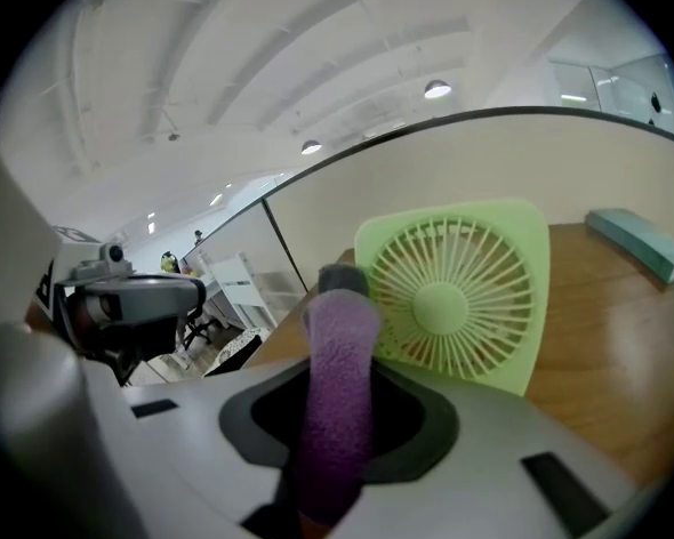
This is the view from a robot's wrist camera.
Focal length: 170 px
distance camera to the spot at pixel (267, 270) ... 84.7 cm.
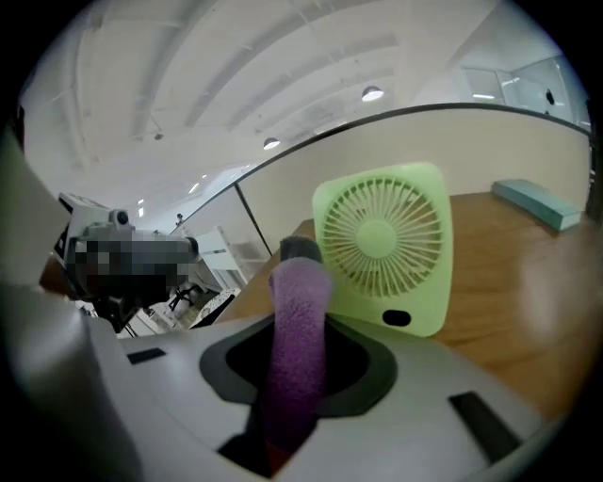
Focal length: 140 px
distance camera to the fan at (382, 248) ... 11.8 cm.
